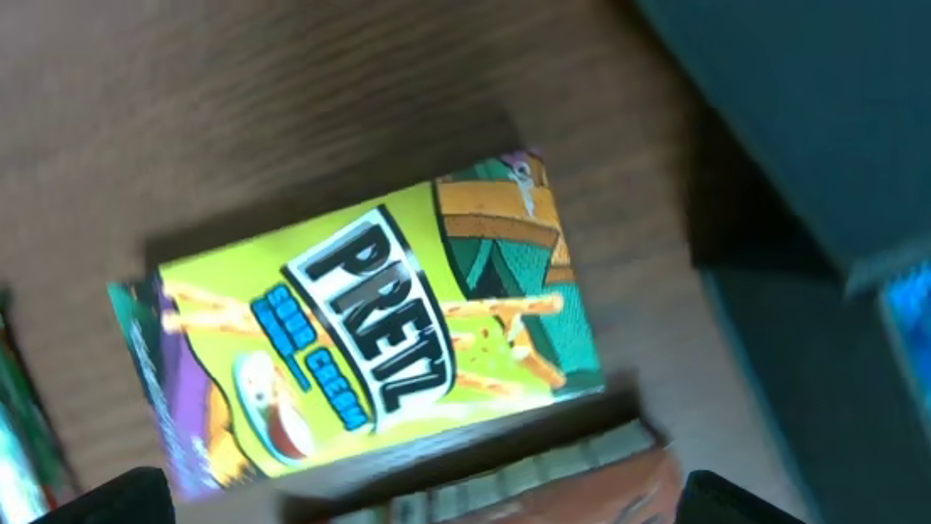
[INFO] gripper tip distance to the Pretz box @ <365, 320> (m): 0.084
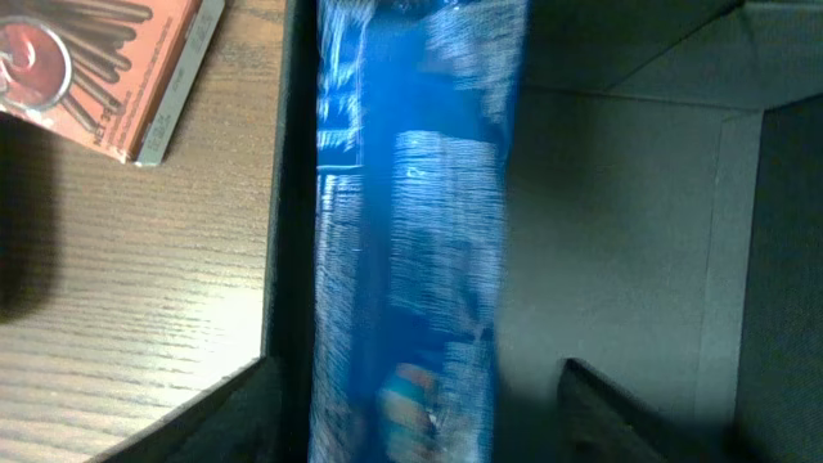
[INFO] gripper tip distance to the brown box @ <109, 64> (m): 0.153
